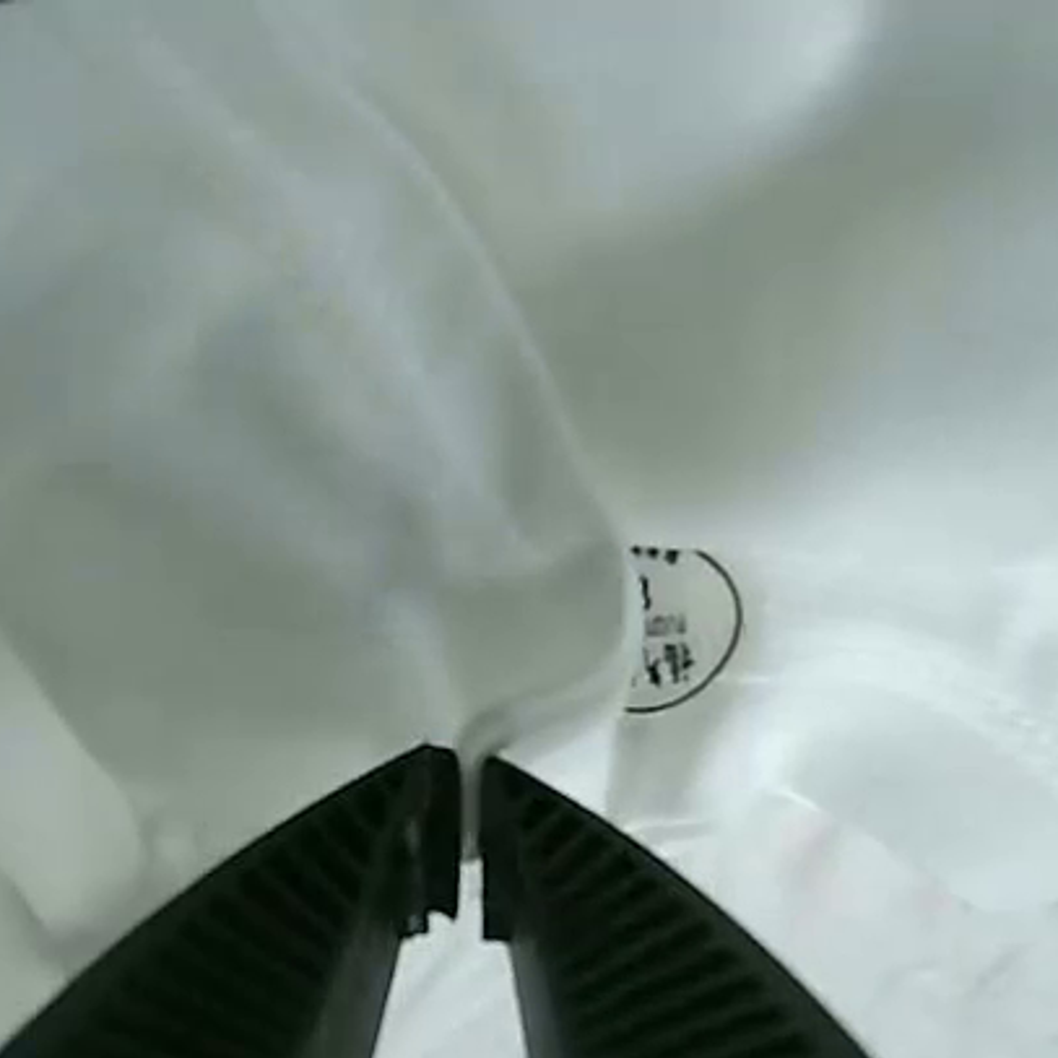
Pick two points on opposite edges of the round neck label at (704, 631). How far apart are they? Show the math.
Real size: about 1.3 cm
Opposite edges: (644, 630), (740, 632)
Apparent size = sqrt((740 - 644)^2 + (632 - 630)^2) = 96 px
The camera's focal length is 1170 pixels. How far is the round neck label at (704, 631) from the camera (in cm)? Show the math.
Depth = focal length * real size / apparent size = 1170 * 1.3 / 96 = 15.8 cm
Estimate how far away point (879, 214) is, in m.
0.13
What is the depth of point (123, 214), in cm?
13.1
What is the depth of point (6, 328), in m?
0.14
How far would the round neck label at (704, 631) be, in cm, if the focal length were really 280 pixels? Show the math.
Depth = focal length * real size / apparent size = 280 * 1.3 / 96 = 3.8 cm
